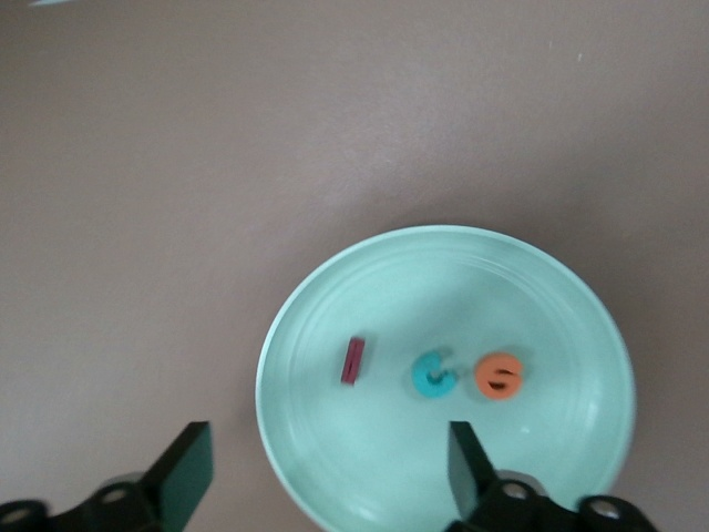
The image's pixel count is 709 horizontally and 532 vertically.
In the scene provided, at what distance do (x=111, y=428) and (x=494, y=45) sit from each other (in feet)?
1.04

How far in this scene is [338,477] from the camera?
0.25 metres

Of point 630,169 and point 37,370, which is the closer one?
point 630,169

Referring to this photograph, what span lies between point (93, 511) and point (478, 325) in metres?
0.19

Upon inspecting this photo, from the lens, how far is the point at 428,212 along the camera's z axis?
0.23 m

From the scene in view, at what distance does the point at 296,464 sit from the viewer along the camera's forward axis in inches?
9.68

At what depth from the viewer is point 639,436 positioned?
9.65 inches

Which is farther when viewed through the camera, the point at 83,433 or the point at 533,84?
the point at 83,433

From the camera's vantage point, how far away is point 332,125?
0.23m

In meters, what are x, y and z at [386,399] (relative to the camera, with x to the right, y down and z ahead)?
(0.016, 0.074, 0.247)

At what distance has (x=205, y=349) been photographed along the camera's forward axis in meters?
0.26

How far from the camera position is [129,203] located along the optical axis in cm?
24.7

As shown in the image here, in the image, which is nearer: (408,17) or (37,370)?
(408,17)

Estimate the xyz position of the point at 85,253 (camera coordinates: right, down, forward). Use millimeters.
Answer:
(-163, -11, 254)

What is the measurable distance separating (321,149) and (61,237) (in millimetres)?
165

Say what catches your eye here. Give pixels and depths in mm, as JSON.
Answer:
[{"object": "round pale mint-green plate", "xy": [332, 311], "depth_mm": 238}]

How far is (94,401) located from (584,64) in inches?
13.51

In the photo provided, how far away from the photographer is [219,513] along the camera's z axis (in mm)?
276
